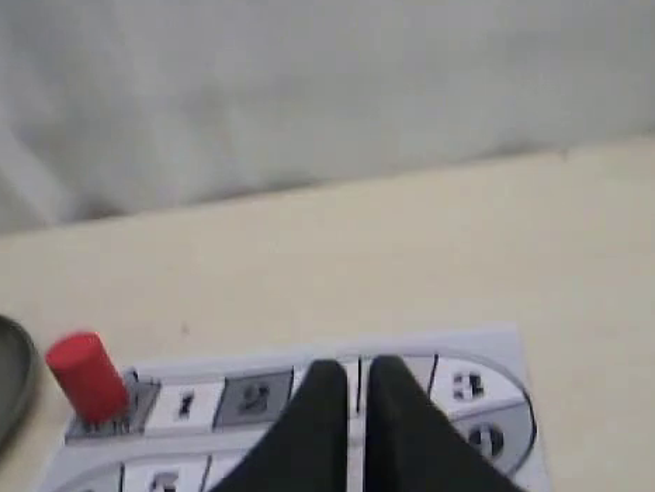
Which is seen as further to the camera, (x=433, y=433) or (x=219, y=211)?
(x=219, y=211)

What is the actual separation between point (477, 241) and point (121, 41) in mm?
355

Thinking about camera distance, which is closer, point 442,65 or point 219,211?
point 442,65

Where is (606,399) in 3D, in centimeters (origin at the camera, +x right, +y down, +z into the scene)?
(15.5, 8.6, 38.6)

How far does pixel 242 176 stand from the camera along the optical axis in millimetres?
687

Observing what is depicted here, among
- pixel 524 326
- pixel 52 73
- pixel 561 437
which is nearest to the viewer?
pixel 561 437

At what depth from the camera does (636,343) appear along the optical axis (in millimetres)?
419

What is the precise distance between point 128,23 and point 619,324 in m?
0.463

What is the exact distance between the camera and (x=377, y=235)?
57.8cm

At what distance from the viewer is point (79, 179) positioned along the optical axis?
696 millimetres

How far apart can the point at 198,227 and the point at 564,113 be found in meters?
0.354

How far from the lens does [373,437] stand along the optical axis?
102 mm

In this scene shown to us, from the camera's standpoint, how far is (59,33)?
0.614 metres

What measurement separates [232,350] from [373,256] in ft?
0.454

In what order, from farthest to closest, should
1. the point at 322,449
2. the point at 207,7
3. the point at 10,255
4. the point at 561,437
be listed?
the point at 10,255
the point at 207,7
the point at 561,437
the point at 322,449

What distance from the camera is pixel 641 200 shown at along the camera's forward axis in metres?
0.550

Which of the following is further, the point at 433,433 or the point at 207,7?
the point at 207,7

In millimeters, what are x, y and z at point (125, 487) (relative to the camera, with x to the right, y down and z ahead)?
(-116, 138, 401)

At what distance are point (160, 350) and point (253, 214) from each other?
0.189 meters

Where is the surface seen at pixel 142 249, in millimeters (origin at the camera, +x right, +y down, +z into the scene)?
(-169, 3, 635)

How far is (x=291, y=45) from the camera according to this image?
61.3cm

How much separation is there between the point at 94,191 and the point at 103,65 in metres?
0.135

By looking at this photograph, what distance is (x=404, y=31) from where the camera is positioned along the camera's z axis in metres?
0.603
